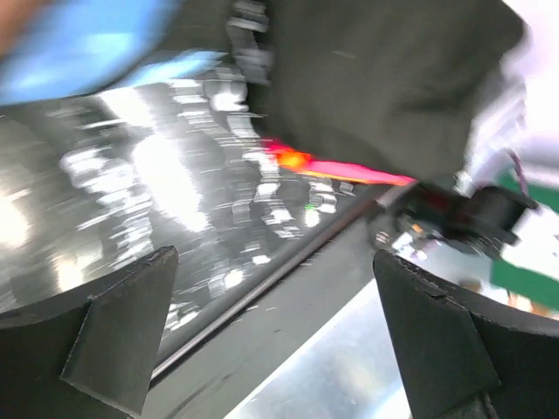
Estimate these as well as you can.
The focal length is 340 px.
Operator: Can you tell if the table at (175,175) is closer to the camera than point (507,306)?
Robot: No.
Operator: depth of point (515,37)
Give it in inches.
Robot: 12.6 in or so.
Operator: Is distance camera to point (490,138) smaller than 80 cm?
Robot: Yes.
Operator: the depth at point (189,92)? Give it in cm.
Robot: 29.1 cm or so.
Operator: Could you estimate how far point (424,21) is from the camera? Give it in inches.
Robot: Its depth is about 10.8 in.
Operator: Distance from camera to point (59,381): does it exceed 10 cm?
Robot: No.
